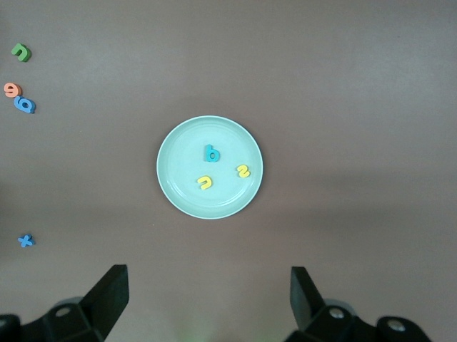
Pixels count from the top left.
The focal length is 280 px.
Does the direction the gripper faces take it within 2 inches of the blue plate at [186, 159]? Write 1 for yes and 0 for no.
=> 0
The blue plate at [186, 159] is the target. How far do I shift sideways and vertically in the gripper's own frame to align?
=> 69 millimetres left, 40 millimetres up
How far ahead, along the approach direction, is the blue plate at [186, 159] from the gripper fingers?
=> Roughly 377 millimetres
